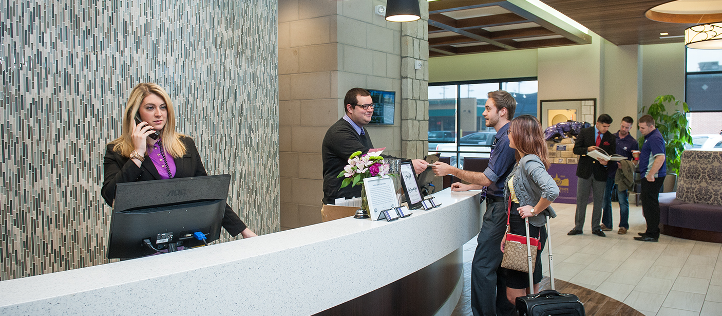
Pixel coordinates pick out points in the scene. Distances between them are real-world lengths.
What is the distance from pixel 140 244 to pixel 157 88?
0.90 m

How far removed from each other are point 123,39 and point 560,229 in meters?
6.45

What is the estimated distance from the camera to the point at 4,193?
8.98 feet

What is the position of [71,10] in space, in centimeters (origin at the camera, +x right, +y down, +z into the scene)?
(-163, -83, 299)

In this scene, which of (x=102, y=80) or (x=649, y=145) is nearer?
(x=102, y=80)

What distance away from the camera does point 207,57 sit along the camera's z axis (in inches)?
148

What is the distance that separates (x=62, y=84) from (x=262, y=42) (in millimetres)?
1643

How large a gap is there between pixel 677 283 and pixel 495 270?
2592 millimetres

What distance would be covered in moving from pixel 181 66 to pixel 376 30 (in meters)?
2.45

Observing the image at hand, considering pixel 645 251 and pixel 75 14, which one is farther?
pixel 645 251

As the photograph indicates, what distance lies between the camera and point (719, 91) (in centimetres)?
1086

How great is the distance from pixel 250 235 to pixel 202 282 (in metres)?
0.82

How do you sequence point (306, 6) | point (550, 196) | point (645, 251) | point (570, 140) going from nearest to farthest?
point (550, 196)
point (306, 6)
point (645, 251)
point (570, 140)

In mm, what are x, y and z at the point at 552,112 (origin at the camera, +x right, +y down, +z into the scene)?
(4192, -1001, 11371)

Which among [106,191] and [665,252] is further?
[665,252]

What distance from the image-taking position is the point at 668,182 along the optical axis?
9555mm

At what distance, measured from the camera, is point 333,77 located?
16.5ft

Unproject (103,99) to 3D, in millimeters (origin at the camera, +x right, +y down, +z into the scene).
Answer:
(-1534, -349, 3152)

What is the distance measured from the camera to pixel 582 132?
6882 mm

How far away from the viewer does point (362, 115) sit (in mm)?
3491

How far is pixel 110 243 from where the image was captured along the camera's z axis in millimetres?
1754

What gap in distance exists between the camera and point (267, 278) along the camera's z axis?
1.82 m

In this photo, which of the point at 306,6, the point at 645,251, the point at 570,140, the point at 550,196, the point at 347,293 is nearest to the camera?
the point at 347,293
